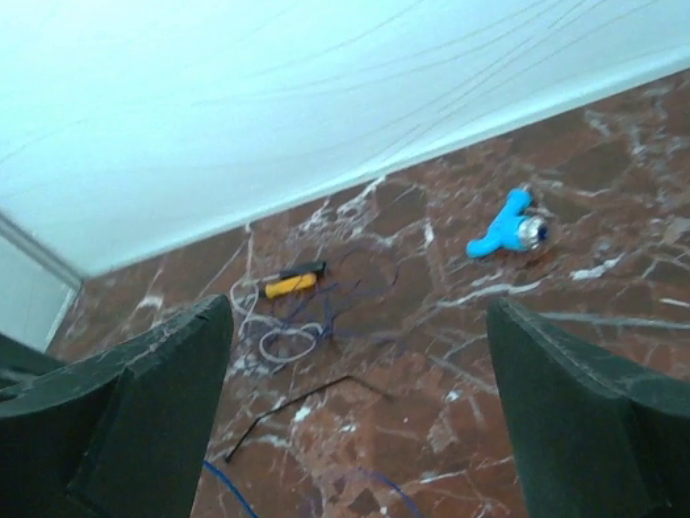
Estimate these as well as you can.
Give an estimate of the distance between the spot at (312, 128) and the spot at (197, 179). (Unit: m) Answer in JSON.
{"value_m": 0.23}
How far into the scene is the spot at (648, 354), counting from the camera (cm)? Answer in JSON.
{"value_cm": 43}
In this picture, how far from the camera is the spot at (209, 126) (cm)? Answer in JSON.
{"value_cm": 78}
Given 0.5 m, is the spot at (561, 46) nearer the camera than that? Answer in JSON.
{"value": false}
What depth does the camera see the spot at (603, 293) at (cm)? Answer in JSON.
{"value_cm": 48}
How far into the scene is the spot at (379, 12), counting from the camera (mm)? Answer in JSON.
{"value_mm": 634}
